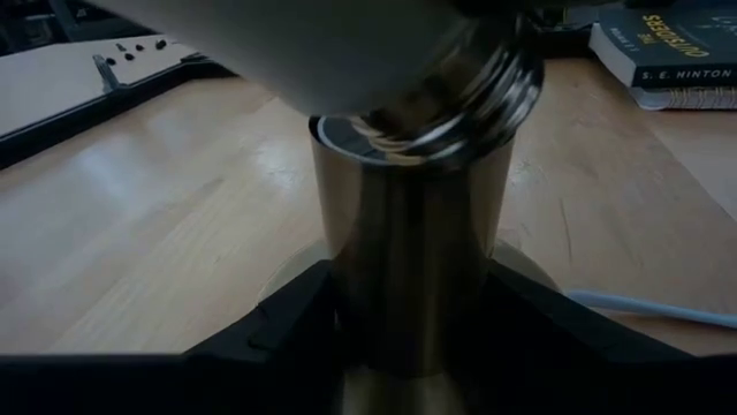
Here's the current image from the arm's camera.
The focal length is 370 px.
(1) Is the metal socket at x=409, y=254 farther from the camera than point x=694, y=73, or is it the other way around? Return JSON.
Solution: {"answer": "point x=694, y=73"}
